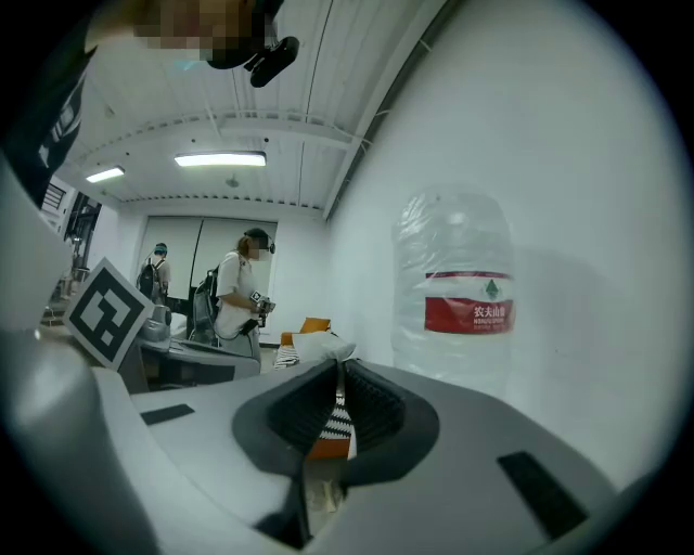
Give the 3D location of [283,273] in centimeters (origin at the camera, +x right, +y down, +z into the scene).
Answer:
(-115.2, -9.9, 290.6)

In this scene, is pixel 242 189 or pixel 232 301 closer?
pixel 232 301

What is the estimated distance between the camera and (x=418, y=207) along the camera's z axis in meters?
0.297

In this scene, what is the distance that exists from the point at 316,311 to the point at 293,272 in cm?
83.9

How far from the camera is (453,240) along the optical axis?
0.247 m

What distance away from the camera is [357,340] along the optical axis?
1.311 metres

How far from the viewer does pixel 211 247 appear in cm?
275.2

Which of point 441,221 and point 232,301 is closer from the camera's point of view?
point 441,221

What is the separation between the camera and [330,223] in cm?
322.7

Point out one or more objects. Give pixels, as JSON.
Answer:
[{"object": "white packet", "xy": [321, 349]}]

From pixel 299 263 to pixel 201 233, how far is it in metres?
2.285

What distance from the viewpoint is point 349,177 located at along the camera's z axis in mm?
2086

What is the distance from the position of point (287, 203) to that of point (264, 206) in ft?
1.620

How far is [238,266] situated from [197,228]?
3.108 m

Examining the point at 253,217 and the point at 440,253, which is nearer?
the point at 440,253

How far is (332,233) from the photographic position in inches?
115.52

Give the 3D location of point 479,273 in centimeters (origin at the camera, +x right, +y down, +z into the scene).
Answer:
(21.1, -0.8, 21.7)

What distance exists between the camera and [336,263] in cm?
232.4
